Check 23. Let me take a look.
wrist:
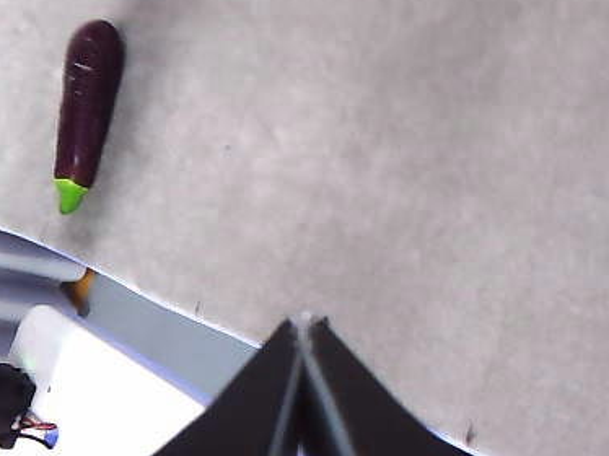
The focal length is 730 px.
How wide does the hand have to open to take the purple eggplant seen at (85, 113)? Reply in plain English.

About 1.6 inches.

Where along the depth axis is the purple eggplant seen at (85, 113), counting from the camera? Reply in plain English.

Looks like 24.6 inches.

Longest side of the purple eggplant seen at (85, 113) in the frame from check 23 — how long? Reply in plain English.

Around 6.7 inches, longest side.

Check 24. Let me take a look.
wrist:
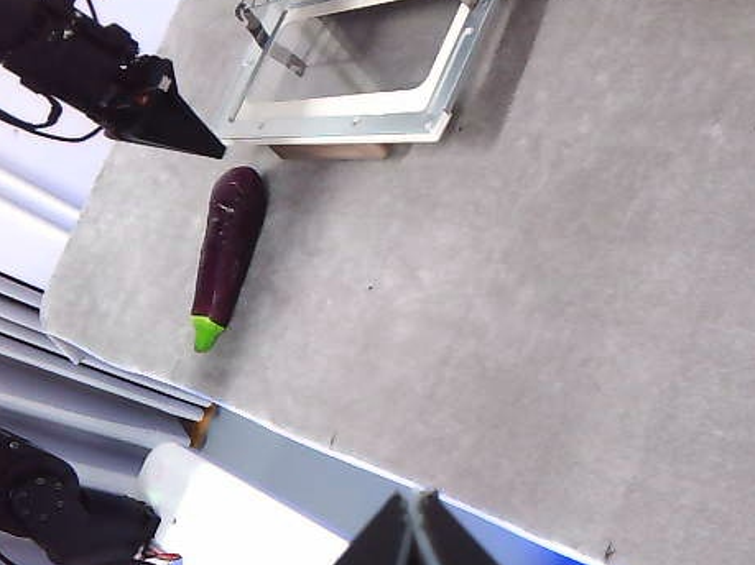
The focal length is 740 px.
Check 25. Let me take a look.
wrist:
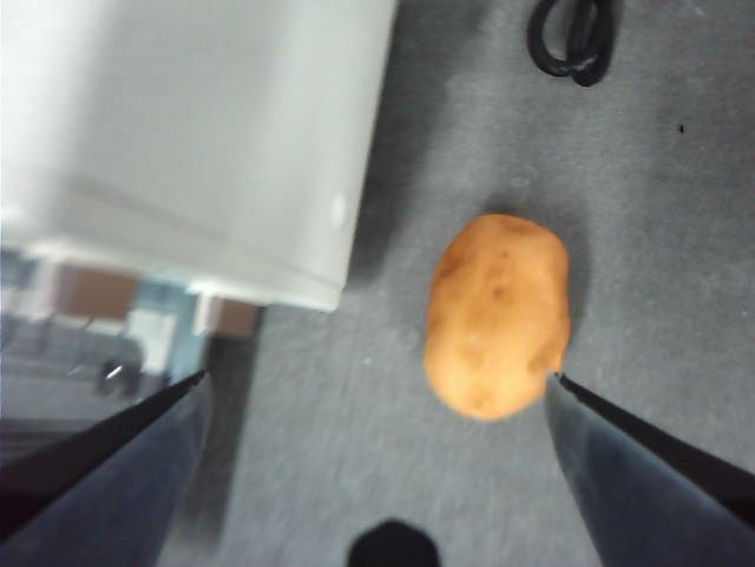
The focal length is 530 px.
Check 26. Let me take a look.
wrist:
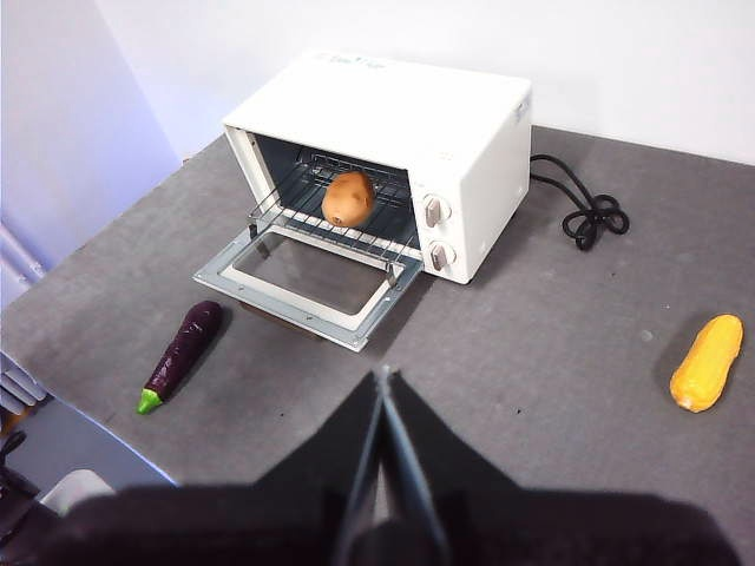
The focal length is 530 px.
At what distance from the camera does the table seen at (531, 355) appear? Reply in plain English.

That's 25.3 inches.

